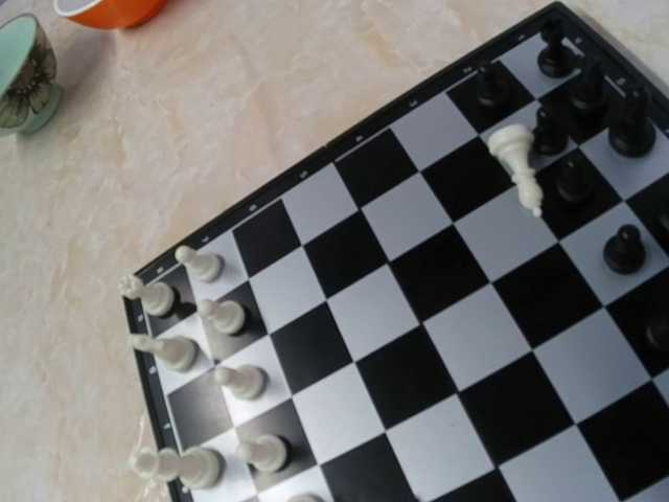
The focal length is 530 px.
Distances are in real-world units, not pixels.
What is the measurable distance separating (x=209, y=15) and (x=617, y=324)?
354mm

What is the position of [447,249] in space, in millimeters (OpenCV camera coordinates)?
(49, -1, 220)

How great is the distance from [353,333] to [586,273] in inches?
3.83

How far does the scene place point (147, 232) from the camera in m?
0.323

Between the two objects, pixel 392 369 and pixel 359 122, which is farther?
pixel 359 122

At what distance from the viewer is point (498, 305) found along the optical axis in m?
0.202

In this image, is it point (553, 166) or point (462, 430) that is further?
point (553, 166)

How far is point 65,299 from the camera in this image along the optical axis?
0.335 meters

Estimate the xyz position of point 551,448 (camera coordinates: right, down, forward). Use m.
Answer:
(0.079, 0.070, 0.175)

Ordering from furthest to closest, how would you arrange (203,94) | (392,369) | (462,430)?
(203,94) → (392,369) → (462,430)

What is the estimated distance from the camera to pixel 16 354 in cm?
33.9

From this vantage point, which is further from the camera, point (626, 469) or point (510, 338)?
point (510, 338)

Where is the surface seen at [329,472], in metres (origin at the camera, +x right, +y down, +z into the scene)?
(0.000, 0.089, 0.205)

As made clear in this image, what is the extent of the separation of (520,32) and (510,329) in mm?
150

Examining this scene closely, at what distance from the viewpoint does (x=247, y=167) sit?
0.308 meters

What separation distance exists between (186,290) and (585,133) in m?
0.206

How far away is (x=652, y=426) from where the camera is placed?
0.163 meters

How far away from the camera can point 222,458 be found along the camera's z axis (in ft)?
0.745

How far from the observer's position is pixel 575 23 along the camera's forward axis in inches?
9.18

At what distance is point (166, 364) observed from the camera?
0.814 ft

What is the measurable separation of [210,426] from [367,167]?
5.57 inches

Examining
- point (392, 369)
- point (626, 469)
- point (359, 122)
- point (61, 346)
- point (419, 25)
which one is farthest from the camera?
point (61, 346)

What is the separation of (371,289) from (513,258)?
6.1cm
